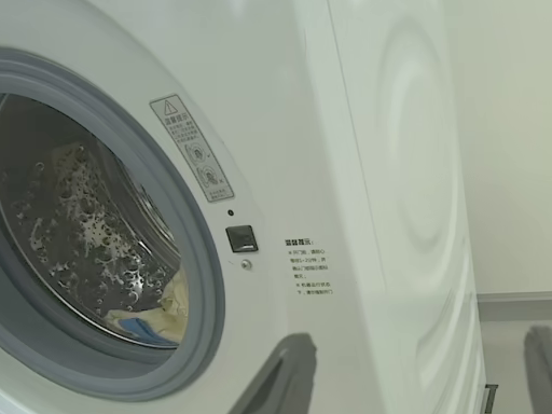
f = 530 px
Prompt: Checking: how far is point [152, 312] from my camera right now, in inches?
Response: ~27.0 inches

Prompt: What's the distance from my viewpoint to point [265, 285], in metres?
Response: ~0.441 metres

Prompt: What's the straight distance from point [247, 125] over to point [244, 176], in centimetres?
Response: ~3.6 centimetres

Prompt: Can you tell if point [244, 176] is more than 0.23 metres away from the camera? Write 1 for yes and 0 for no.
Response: 1

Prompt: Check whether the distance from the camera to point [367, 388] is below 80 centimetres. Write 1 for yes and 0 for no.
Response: 1

